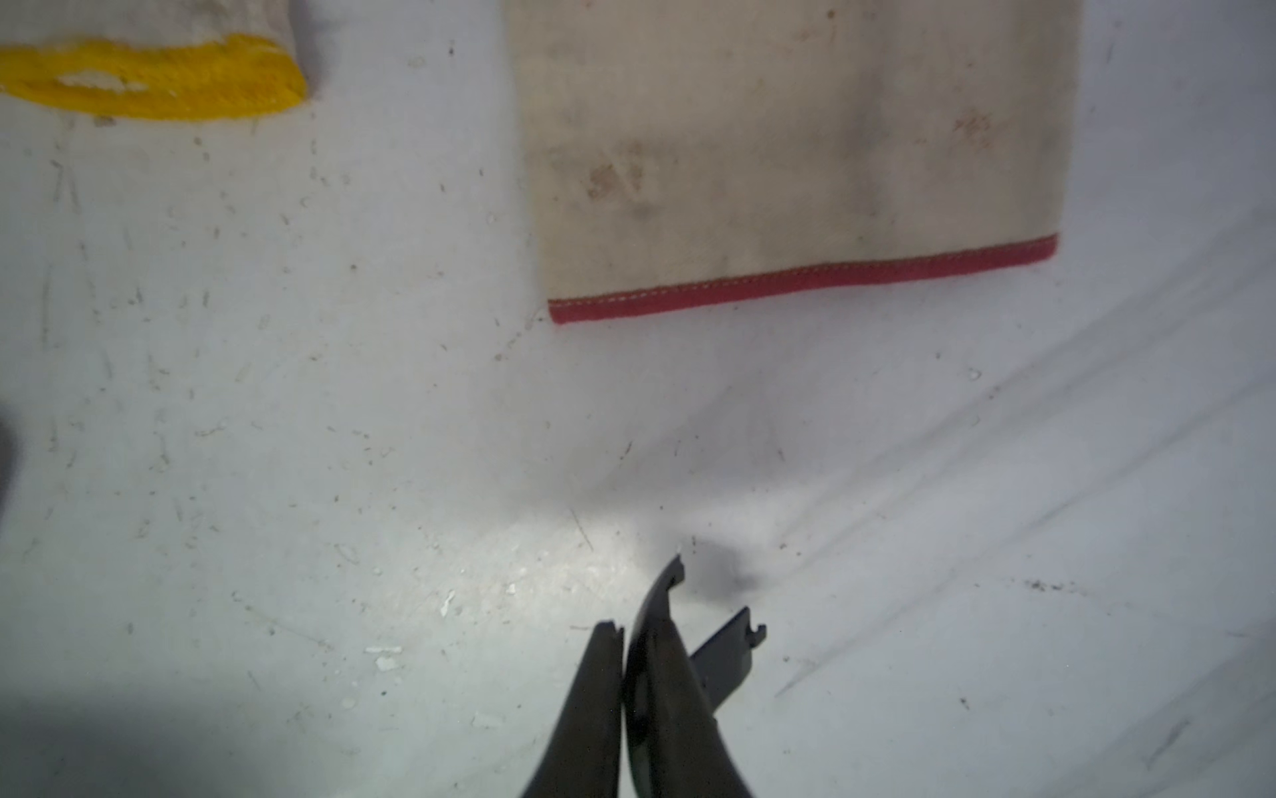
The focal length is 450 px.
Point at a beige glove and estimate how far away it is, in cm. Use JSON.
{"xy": [795, 171], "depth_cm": 11.0}
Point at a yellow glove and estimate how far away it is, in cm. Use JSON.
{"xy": [153, 77], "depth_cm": 9.8}
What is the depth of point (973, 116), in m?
0.105
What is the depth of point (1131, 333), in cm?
12.9
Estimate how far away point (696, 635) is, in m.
0.141
